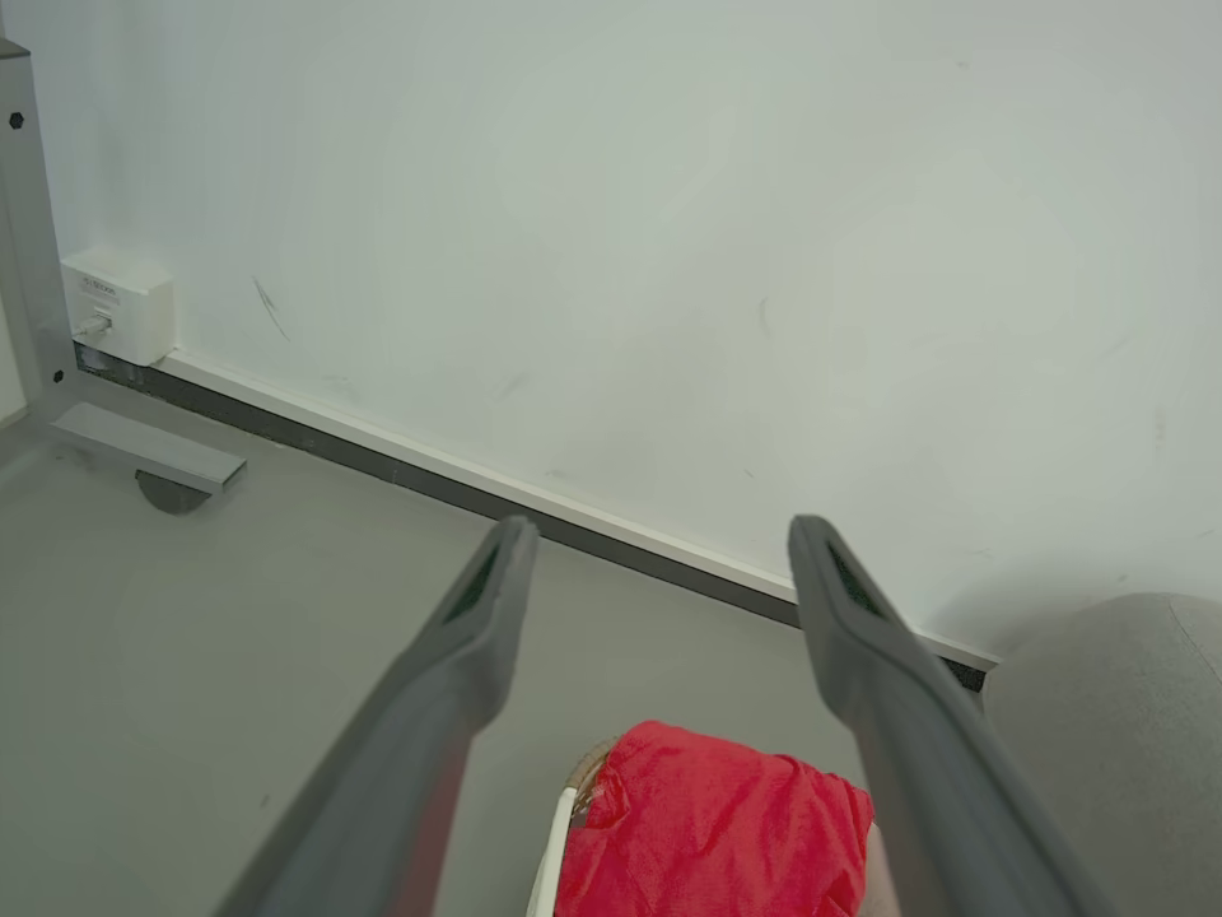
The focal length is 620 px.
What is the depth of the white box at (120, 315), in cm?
62.0
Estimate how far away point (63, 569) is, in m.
0.533
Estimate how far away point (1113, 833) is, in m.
0.506
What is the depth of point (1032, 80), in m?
0.467
